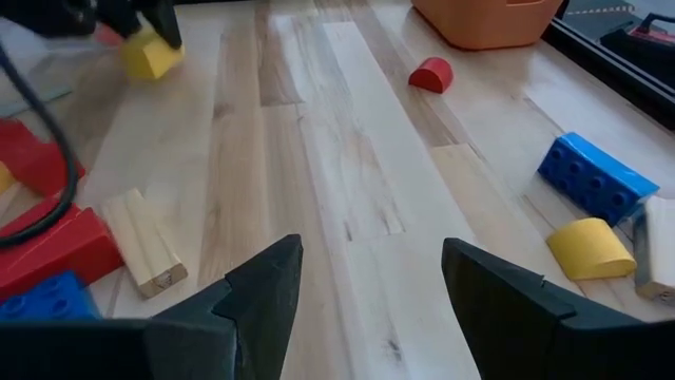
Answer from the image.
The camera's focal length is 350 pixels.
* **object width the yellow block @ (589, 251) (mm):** 35
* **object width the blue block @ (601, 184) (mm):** 38
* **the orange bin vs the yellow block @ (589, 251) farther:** orange bin
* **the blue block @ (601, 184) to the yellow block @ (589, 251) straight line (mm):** 54
